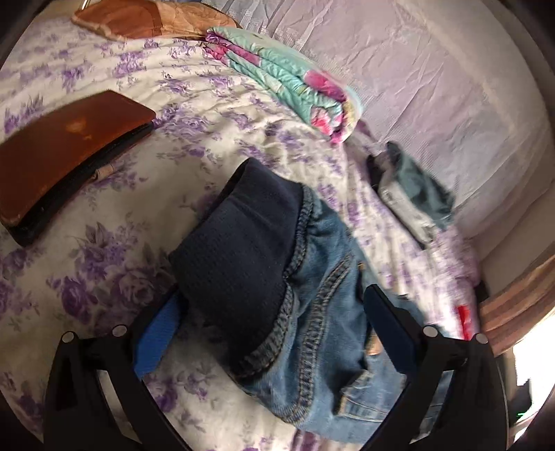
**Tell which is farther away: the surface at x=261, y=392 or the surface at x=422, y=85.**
surface at x=422, y=85

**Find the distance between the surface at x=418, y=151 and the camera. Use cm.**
68.3

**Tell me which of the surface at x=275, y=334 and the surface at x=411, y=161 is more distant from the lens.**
surface at x=411, y=161

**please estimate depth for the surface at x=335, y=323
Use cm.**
10.9

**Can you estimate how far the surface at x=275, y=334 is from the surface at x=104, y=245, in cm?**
9.3

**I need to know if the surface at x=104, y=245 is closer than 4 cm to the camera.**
no

